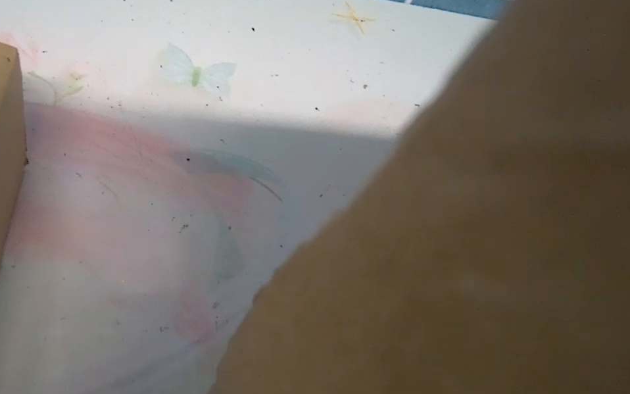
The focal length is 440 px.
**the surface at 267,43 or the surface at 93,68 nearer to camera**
The surface at 93,68.

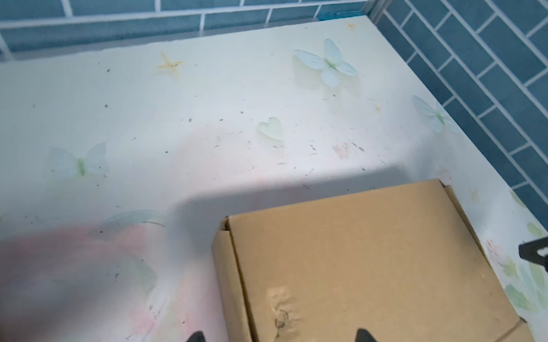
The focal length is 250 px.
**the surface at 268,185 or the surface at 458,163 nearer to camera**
The surface at 268,185.

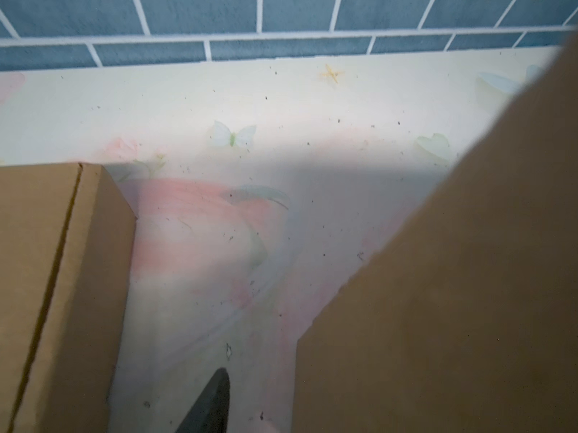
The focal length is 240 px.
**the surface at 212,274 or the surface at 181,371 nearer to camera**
The surface at 181,371.

